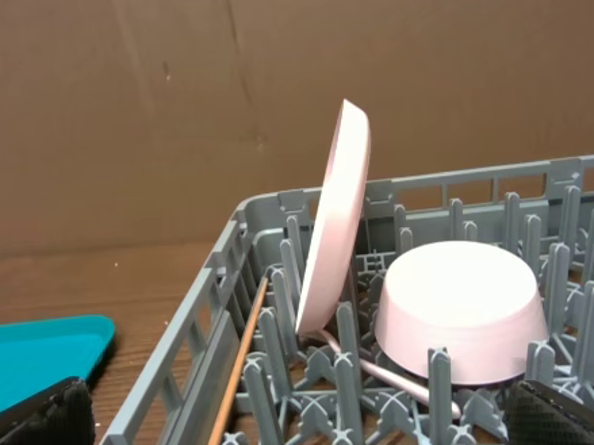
lateral correction for the plate @ x=334, y=215: right by 0.8 inches
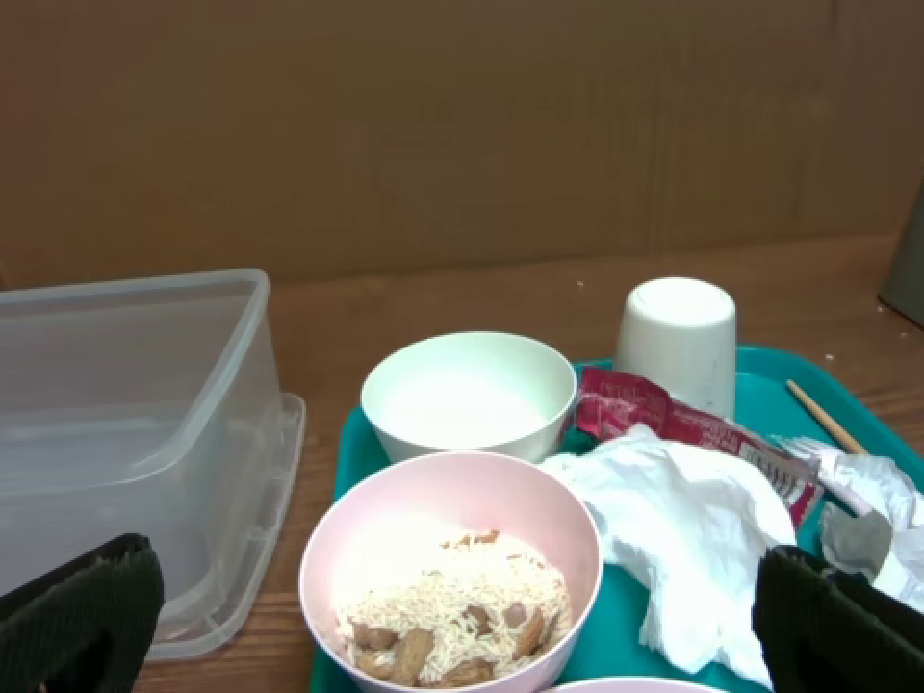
lateral correction for the rice bowl @ x=449, y=559: left by 0.2 inches
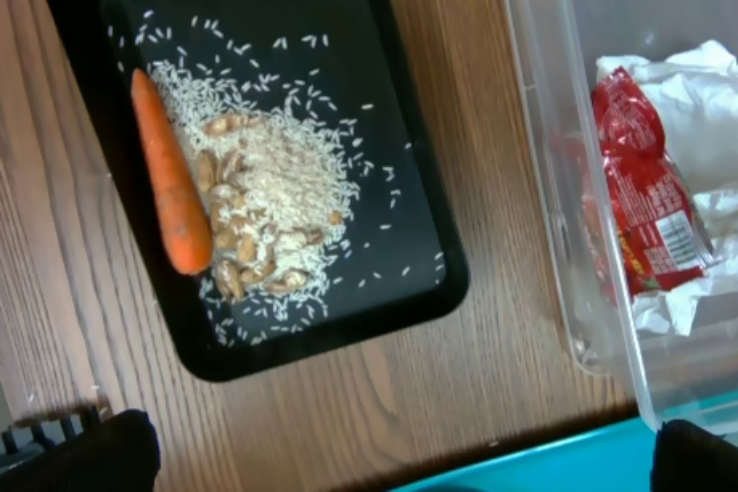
lateral correction for the carrot @ x=168, y=176: left by 5.9 inches
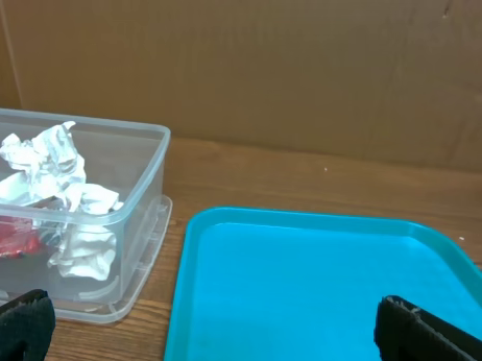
lateral correction for the tub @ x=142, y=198: left by 2.3 inches
